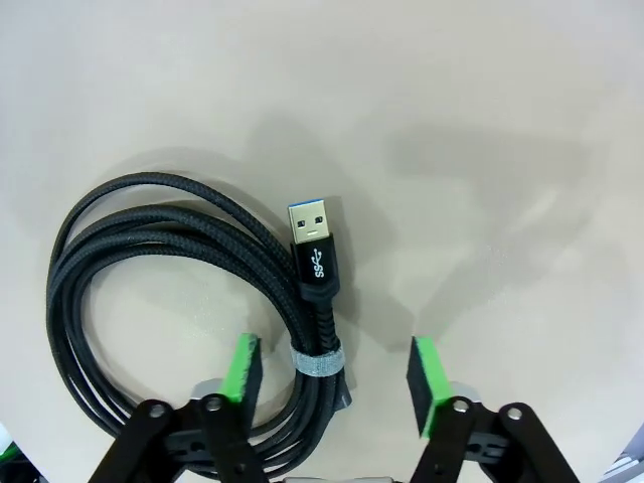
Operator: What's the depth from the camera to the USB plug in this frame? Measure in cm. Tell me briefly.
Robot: Close to 11.9 cm.
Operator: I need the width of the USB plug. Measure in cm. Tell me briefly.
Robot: About 1.4 cm, judging by the image.
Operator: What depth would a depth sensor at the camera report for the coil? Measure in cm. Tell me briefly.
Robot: I'd estimate 11.8 cm.
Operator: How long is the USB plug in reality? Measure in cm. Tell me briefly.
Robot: It measures roughly 3.5 cm.
